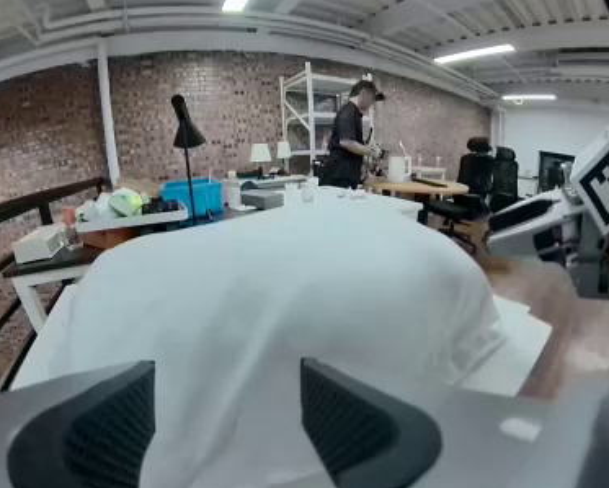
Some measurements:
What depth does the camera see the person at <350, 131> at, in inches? 75.2in
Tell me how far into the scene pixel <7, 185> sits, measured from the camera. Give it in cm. 142.8cm
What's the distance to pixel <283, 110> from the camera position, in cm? 293.3cm
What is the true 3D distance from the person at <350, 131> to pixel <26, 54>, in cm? 337.7cm
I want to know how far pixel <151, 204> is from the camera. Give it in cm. 73.5cm
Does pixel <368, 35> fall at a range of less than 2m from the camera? No
